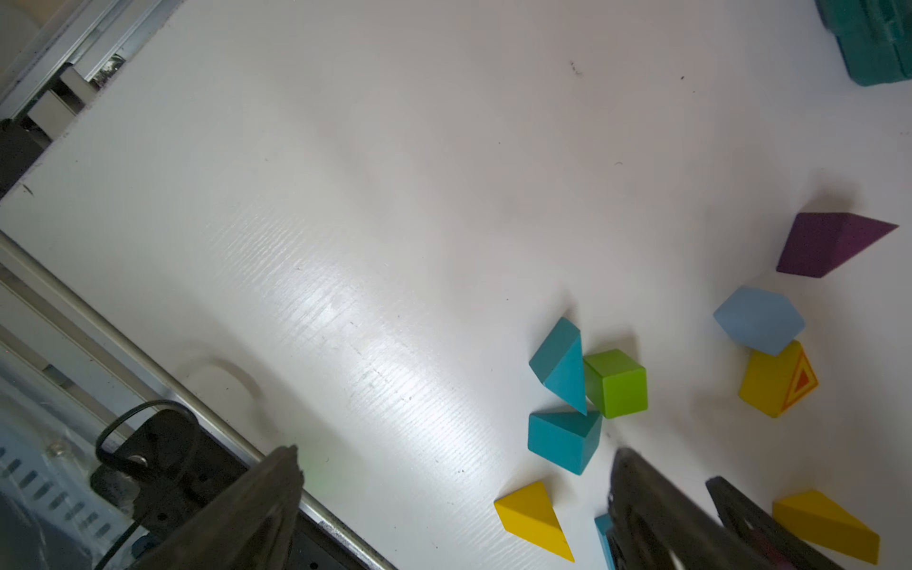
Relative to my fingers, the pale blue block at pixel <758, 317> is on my right.
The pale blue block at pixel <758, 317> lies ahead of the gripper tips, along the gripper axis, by 0.116 m.
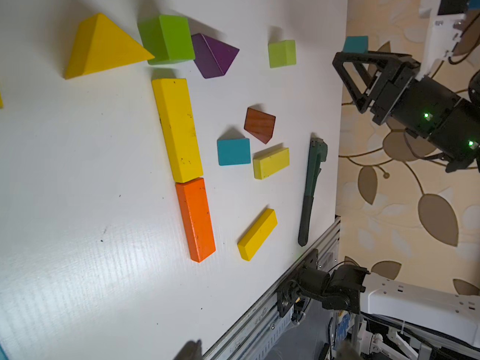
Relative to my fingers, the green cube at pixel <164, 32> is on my left.
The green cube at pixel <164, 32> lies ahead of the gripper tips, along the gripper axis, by 0.178 m.
